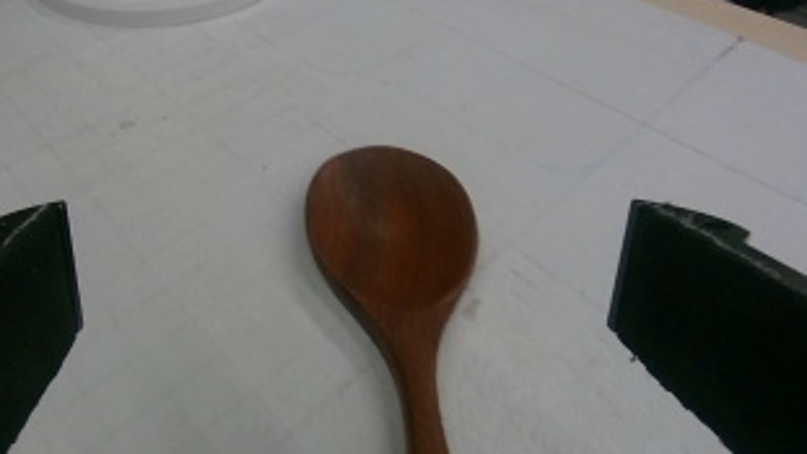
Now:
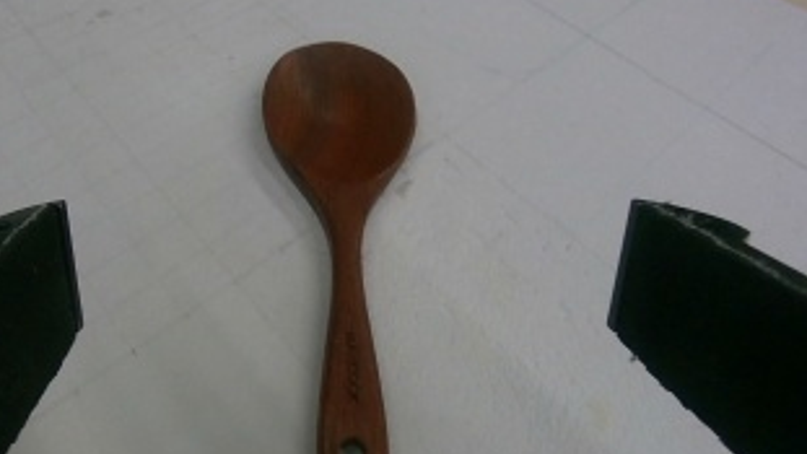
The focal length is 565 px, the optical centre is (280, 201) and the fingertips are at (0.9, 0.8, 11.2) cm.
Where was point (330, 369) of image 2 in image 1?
out of view
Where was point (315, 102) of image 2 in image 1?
[362, 213]
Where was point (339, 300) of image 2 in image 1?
out of view
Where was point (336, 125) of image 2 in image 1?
[388, 239]
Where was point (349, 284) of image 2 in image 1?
[428, 437]
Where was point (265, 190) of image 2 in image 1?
[315, 318]
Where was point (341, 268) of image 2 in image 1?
[415, 416]
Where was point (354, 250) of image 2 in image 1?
[428, 391]
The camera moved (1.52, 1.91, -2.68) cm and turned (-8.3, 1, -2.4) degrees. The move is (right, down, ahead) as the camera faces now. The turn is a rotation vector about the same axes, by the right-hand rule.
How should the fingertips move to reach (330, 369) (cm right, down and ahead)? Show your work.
Match in image 1: out of view, so can't triangulate
Estimated depth ≈ 19.5 cm
Right of the camera = (x − centre x) × depth ÷ focal length = (330 − 280) × 19.5 ÷ 565 = 1.7 cm
Down from the camera = (y − centre y) × depth ÷ focal length = (369 − 201) × 19.5 ÷ 565 = 5.8 cm
Offset = (right, down, depth) − fingertips = (1.7, 5.8, 19.5) − (0.9, 0.8, 11.2) = (0.8, 5.0, 8.3) cm
If I closed now, would that point be between the fingertips? no
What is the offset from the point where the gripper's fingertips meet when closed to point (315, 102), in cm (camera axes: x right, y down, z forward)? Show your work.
Match in image 1: (362, 213)
Lens distortion: small
Corrected for the turn = (362, 213) rotated by (8.3, -1, 2.4) degrees = (354, 134)
Shift in x = 354 − 315 = 39 px
Pixels from centre = 354 − 280 = 74 px
Depth = (focal length × move right − pixels from centre × move ahead) ÷ shift = (565 × 1.52 − 74 × (-2.68)) ÷ 39 = (858.8 − (-198.32)) ÷ 39 = 1057.12 ÷ 39 = 27.1 cm
Right of the camera = (x − centre x) × depth ÷ focal length = (315 − 280) × 27.1 ÷ 565 = 1.7 cm
Down from the camera = (y − centre y) × depth ÷ focal length = (102 − 201) × 27.1 ÷ 565 = -4.7 cm
Offset = (right, down, depth) − fingertips = (1.7, -4.7, 27.1) − (0.9, 0.8, 11.2) = (0.8, -5.5, 15.9) cm
If I closed now, would that point be between the fingertips? no
